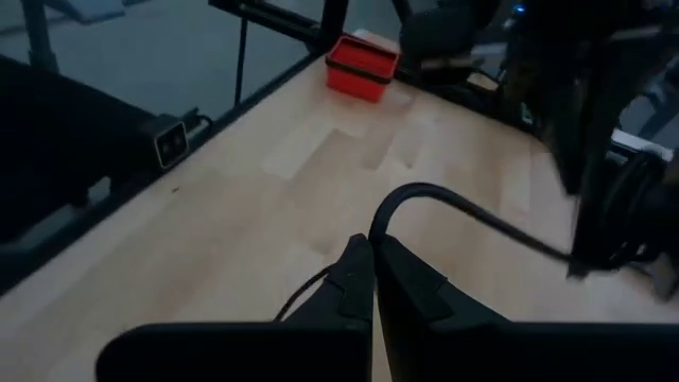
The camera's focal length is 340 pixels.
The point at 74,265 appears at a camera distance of 29 cm.
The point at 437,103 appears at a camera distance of 64 cm.
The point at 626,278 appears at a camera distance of 43 cm.
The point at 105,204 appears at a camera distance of 33 cm.
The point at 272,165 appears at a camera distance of 42 cm.
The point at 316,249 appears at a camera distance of 35 cm.
